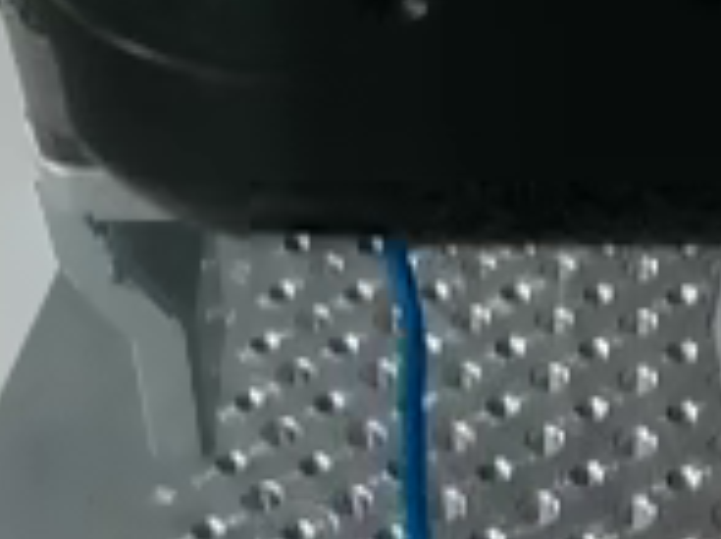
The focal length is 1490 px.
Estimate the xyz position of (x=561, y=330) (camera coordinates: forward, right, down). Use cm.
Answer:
(35.5, 4.8, 1.5)

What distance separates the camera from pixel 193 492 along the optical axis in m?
0.32

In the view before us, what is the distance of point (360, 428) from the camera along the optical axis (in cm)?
33.1

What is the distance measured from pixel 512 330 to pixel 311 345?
48mm

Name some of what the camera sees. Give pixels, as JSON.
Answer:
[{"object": "cable", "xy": [409, 448]}]

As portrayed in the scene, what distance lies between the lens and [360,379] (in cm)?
34.5

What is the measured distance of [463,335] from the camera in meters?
0.36

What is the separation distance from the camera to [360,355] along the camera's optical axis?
354mm

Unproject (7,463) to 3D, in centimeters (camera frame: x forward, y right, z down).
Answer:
(33.8, -8.0, 4.4)

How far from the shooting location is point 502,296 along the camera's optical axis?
0.37 meters

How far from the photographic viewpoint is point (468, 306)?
1.198ft

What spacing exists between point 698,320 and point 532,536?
0.08 metres

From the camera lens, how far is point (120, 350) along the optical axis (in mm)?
364

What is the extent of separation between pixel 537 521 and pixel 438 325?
7.0 centimetres

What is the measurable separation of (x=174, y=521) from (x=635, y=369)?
0.364ft
